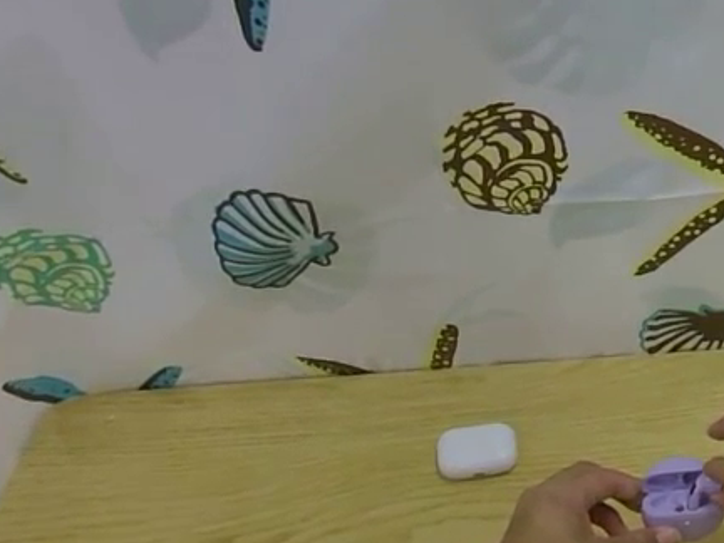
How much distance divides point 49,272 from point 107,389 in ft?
0.459

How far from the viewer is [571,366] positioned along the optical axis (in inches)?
26.99

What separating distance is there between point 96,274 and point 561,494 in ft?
1.327

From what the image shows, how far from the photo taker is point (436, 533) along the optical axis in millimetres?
596

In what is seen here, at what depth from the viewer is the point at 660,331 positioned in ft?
2.137

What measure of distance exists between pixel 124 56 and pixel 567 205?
28.6 cm

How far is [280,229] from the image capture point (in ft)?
1.961

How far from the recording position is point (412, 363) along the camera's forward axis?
72.0 cm

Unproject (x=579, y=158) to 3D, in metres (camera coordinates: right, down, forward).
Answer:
(0.141, -0.083, 0.540)

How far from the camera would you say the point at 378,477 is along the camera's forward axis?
25.51 inches

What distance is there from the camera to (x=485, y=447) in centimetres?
62.8

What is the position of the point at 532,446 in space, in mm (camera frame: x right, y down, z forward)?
(127, 148, 630)

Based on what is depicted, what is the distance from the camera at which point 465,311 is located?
670mm

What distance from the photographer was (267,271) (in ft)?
2.091

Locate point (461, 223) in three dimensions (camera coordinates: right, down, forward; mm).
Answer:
(69, -37, 596)
